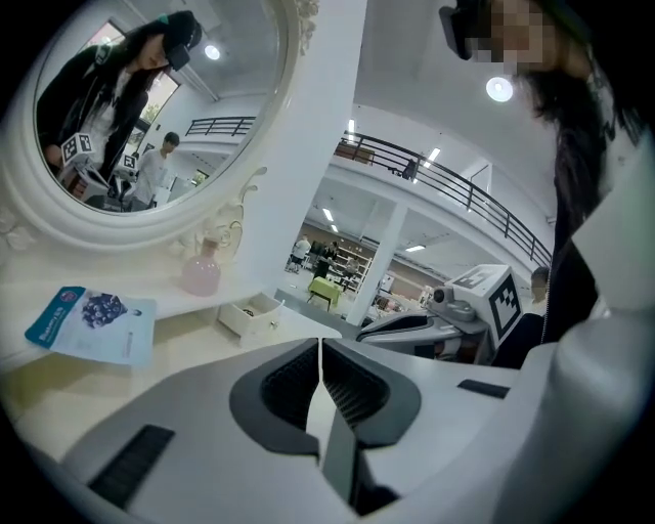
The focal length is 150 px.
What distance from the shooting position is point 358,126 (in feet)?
11.387

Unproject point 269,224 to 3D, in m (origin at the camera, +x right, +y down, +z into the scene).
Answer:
(-0.219, -0.147, 0.578)

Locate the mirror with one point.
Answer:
(205, 112)

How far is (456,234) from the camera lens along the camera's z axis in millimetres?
2754

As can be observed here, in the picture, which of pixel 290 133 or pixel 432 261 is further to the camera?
pixel 432 261

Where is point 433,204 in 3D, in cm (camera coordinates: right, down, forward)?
(212.9, -114.6, 258.3)

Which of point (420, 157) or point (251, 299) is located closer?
point (251, 299)

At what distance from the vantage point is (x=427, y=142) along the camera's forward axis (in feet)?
10.337

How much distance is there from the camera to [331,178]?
2.814 meters

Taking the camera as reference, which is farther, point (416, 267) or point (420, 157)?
point (416, 267)

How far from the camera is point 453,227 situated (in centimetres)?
259.4

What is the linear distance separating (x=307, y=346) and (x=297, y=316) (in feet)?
1.556

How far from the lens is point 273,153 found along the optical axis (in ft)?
1.264

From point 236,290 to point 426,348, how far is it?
0.383 m

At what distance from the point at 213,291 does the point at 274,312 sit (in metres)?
0.150

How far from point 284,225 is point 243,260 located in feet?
0.980

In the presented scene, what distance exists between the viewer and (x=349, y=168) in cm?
268.3

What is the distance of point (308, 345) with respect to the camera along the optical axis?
92 millimetres
